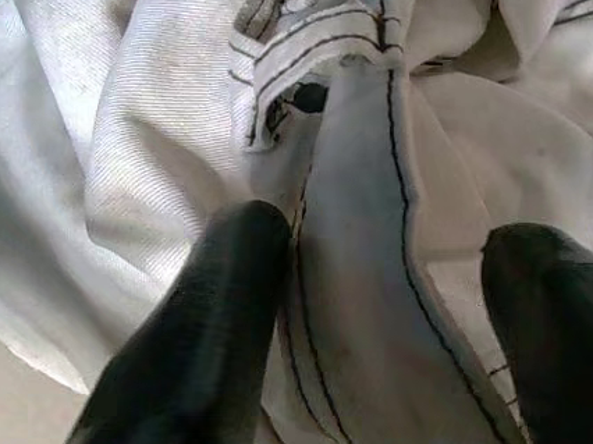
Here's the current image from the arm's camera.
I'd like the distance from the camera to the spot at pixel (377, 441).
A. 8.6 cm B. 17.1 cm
A.

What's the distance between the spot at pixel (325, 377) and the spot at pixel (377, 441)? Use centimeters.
1.3 cm

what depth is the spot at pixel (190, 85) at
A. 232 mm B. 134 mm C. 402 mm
B.

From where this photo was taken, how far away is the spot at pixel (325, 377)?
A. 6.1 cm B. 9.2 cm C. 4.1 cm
B.

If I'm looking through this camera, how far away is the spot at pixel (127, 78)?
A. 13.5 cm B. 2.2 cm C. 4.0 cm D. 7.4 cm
A.

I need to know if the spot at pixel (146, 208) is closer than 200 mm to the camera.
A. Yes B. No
A.

